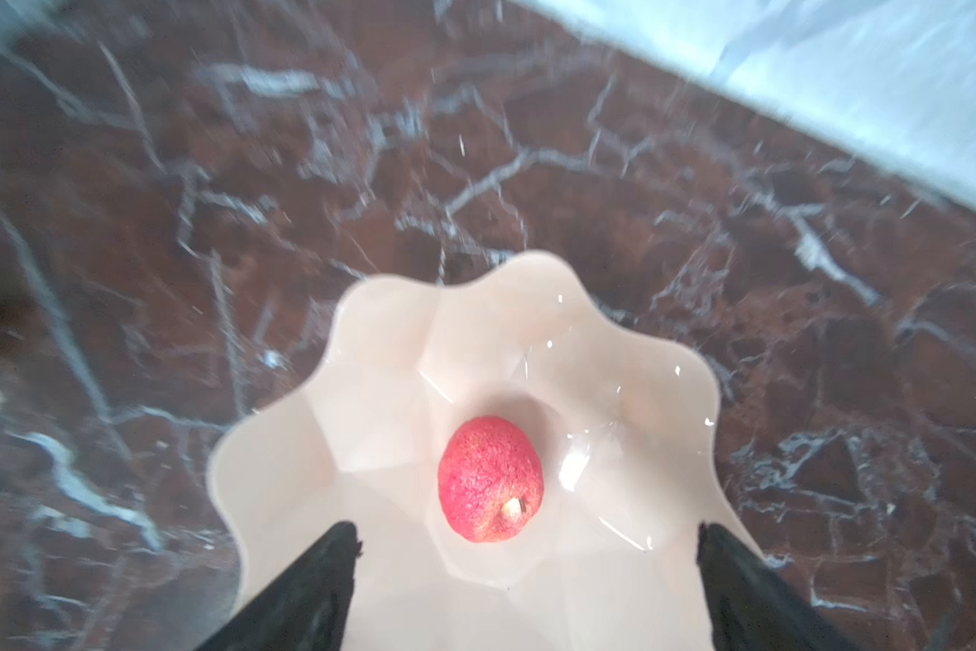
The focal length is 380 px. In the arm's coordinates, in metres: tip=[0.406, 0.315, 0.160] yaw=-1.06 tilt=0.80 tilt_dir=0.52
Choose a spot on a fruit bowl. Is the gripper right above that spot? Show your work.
Fruit bowl: at (377, 404)
Spot straight below the gripper: (519, 502)
Offset right in the picture: about -0.082 m
Offset up in the picture: about 0.047 m
Picture right, in the arm's axes = (cos(yaw), sin(yaw)) = (cos(-1.06), sin(-1.06)) = (0.489, -0.872)
Picture up, in the arm's axes = (-sin(yaw), cos(yaw)) = (0.872, 0.489)
Move = offset right * picture right + offset up * picture up = -0.082 * (0.489, -0.872) + 0.047 * (0.872, 0.489) = (0.001, 0.094) m
Goal = tip + move = (0.406, 0.315) + (0.001, 0.094) = (0.407, 0.409) m
Length of the move = sqrt(0.001^2 + 0.094^2) = 0.094 m
Lined up (within 0.02 m)? 0.094 >= 0.02, so no
